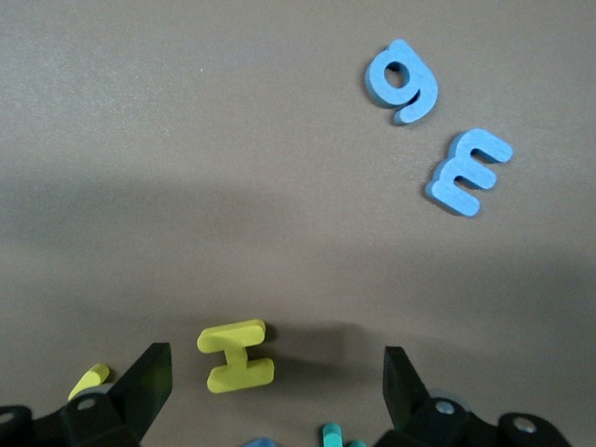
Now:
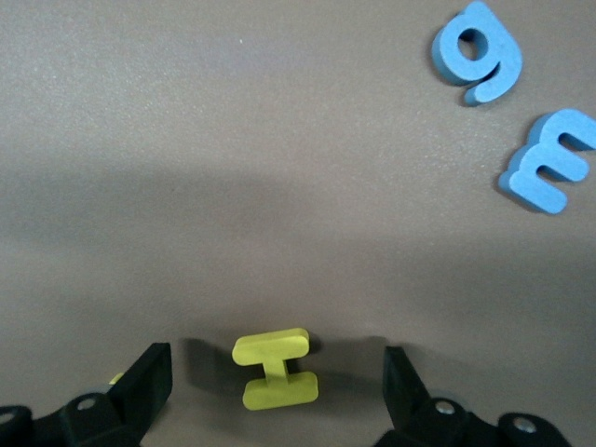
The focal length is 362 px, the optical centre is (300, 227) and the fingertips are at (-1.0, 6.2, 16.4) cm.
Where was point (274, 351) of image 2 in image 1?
[234, 339]
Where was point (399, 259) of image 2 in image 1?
[342, 257]
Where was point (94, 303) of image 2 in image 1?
[73, 300]
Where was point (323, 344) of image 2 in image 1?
[278, 332]
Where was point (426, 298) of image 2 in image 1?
[367, 291]
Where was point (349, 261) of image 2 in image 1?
[300, 259]
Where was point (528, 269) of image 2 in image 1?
[453, 264]
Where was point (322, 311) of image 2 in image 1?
[277, 304]
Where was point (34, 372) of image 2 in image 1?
[17, 366]
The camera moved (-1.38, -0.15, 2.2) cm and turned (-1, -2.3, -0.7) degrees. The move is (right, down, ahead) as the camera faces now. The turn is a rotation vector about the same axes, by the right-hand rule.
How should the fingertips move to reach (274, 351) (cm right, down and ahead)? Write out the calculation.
Same point in image 1: (234, 339)
Lens distortion: small
Corrected for the turn = (234, 339) rotated by (1, 2.3, 0.7) degrees = (248, 331)
Parallax in x = 248 − 274 = -26 px
Pixels from centre = 248 − 300 = -52 px
Depth = (focal length × move right − pixels from centre × move ahead) ÷ parallax = (362 × (-1.38) − (-52) × 2.2) ÷ (-26) = (-499.56 − (-114.4)) ÷ (-26) = -385.16 ÷ (-26) = 14.8 cm
Right of the camera = (x − centre x) × depth ÷ focal length = (274 − 300) × 14.8 ÷ 362 = -1.1 cm
Down from the camera = (y − centre y) × depth ÷ focal length = (351 − 227) × 14.8 ÷ 362 = 5.1 cm
From the fingertips = (right, down, depth) − fingertips = (-1.1, 5.1, 14.8) − (-1.0, 6.2, 16.4) = (-0.1, -1.1, -1.6) cm
Between the fingers? maybe
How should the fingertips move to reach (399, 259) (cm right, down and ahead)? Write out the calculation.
Same point in image 1: (342, 257)
Lens distortion: small
Corrected for the turn = (342, 257) rotated by (1, 2.3, 0.7) degrees = (356, 251)
Parallax in x = 356 − 399 = -43 px
Pixels from centre = 356 − 300 = 56 px
Depth = (focal length × move right − pixels from centre × move ahead) ÷ parallax = (362 × (-1.38) − 56 × 2.2) ÷ (-43) = (-499.56 − 123.2) ÷ (-43) = -622.76 ÷ (-43) = 14.5 cm
Right of the camera = (x − centre x) × depth ÷ focal length = (399 − 300) × 14.5 ÷ 362 = 4.0 cm
Down from the camera = (y − centre y) × depth ÷ focal length = (259 − 227) × 14.5 ÷ 362 = 1.3 cm
From the fingertips = (right, down, depth) − fingertips = (4.0, 1.3, 14.5) − (-1.0, 6.2, 16.4) = (5.0, -4.9, -1.9) cm
Between the fingers? no
